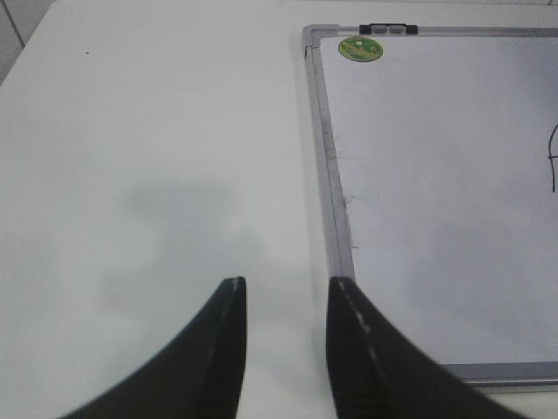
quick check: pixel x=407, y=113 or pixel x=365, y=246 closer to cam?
pixel x=365, y=246
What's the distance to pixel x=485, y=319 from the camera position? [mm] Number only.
327
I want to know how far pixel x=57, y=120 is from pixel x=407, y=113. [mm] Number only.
371
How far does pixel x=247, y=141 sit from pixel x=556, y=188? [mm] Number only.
301
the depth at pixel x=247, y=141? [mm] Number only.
438
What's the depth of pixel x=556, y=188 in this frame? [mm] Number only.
411
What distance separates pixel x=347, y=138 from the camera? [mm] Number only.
445
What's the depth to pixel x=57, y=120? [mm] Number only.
448
